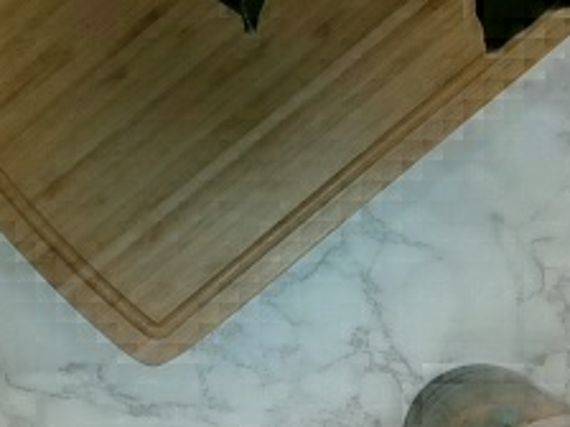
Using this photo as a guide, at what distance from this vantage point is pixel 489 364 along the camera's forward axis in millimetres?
487

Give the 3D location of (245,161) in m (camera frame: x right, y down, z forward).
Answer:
(-0.023, -0.031, 0.465)

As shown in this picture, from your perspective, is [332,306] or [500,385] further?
[332,306]

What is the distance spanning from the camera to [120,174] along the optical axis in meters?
0.462

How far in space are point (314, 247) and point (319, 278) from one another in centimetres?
1.9

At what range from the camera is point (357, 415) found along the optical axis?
48.4cm

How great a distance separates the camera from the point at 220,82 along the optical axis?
463 mm

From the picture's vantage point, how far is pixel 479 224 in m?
0.487

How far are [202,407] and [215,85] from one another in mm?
196

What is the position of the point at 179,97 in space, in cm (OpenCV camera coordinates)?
(-6.3, -6.9, 46.2)

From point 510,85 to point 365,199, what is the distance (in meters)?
0.115

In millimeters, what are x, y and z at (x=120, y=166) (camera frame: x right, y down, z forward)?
(-98, -28, 462)

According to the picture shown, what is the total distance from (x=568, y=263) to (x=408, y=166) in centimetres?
11.3

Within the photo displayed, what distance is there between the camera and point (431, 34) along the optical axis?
0.469 meters

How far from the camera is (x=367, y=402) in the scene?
1.589 feet

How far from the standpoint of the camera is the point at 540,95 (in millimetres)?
490

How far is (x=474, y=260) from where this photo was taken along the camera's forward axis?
0.487 m

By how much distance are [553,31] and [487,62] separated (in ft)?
0.141

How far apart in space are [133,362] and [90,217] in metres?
0.094

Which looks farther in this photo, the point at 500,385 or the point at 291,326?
the point at 291,326
